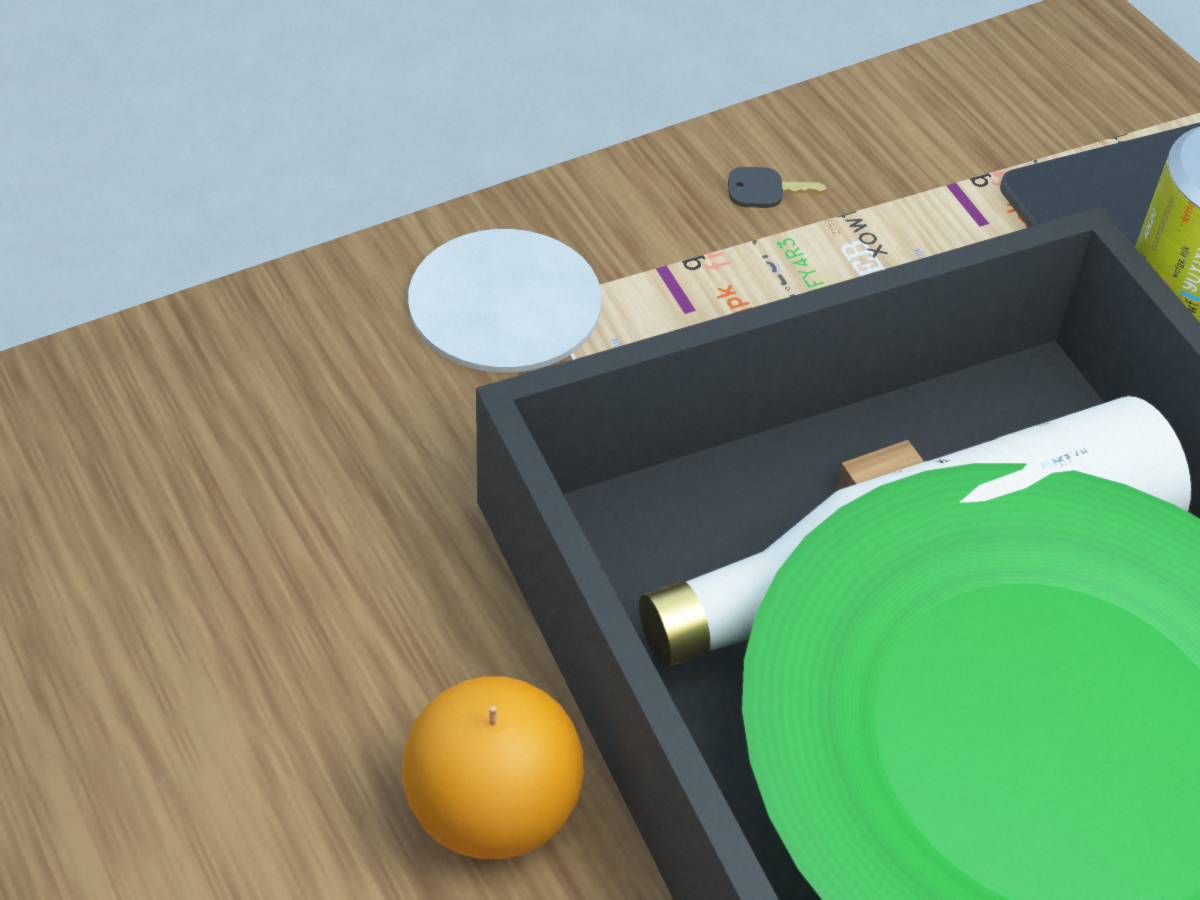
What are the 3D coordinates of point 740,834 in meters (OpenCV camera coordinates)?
(0.047, 0.130, 0.626)

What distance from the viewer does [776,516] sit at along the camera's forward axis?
31.71 inches

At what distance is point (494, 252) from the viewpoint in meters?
0.901

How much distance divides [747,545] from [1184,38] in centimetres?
173.5

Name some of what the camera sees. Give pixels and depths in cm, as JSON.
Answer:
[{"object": "coaster", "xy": [504, 300], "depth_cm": 88.0}]

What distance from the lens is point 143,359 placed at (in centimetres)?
85.3

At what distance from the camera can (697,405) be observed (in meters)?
0.801

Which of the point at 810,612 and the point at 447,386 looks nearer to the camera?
the point at 810,612

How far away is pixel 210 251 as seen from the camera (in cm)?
199.0

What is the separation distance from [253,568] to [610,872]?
202 millimetres

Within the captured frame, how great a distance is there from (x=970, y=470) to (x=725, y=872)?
0.700 feet

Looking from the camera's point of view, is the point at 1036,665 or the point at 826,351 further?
the point at 826,351

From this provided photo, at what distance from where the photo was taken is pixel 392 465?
819mm

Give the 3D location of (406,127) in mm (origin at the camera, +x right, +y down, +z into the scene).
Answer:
(-222, -370, 2132)

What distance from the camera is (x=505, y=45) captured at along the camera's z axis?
223.5 centimetres

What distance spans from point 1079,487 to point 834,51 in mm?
1590

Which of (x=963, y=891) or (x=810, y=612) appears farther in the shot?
(x=810, y=612)

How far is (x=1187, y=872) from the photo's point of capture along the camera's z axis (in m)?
0.659
